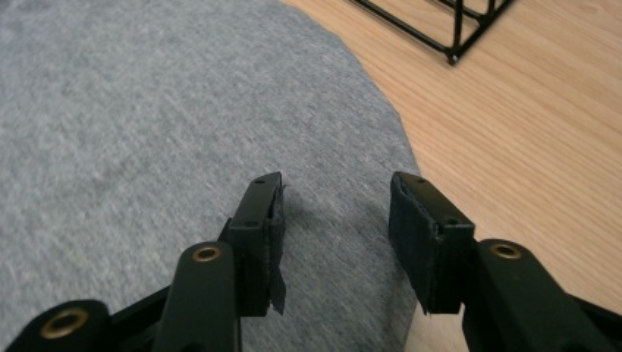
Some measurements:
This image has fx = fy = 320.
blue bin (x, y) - no blue bin in view
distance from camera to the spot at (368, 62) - 150 mm
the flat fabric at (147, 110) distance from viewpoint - 130 mm
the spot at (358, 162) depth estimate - 115 mm
